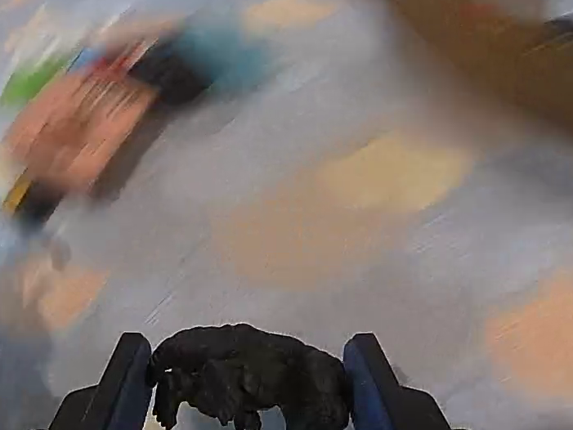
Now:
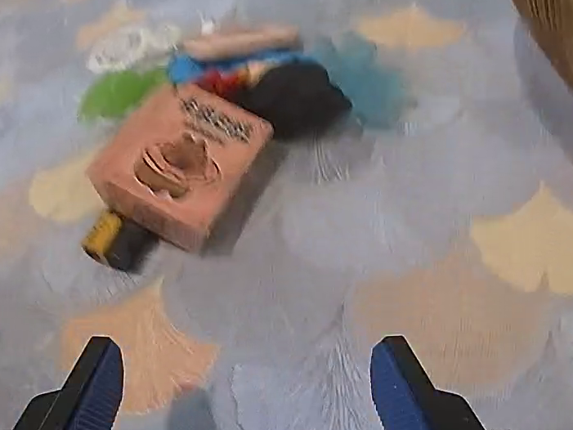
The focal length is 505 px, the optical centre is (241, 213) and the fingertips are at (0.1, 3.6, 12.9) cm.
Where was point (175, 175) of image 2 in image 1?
[69, 139]
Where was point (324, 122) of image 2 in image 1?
[204, 89]
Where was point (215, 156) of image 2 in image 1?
[106, 123]
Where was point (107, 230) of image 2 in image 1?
[18, 192]
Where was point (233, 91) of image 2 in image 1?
[124, 70]
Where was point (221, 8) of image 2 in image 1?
[123, 4]
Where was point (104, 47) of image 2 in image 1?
[25, 46]
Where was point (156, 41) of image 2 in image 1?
[68, 37]
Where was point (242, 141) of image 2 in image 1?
[129, 109]
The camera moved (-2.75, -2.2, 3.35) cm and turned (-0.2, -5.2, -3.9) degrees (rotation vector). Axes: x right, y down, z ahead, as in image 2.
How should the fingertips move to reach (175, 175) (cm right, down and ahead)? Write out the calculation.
In image 1: (69, 139)
Lens distortion: too large to triangulate
Depth: about 17.2 cm
Right of the camera = (x - centre x) * depth / focal length = (175 - 241) * 17.2 / 505 = -2.2 cm
Down from the camera = (y - centre y) * depth / focal length = (175 - 213) * 17.2 / 505 = -1.3 cm
From the fingertips = (right, down, depth) - fingertips = (-2.2, -1.3, 17.2) - (0.1, 3.6, 12.9) = (-2.3, -4.9, 4.3) cm
If I closed now, would that point be between the fingertips? no
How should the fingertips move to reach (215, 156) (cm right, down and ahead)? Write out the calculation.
In image 1: (106, 123)
Lens distortion: too large to triangulate
Depth: about 17.6 cm
Right of the camera = (x - centre x) * depth / focal length = (215 - 241) * 17.6 / 505 = -0.9 cm
Down from the camera = (y - centre y) * depth / focal length = (156 - 213) * 17.6 / 505 = -2.0 cm
From the fingertips = (right, down, depth) - fingertips = (-0.9, -2.0, 17.6) - (0.1, 3.6, 12.9) = (-1.0, -5.6, 4.7) cm
If I closed now, would that point be between the fingertips? no
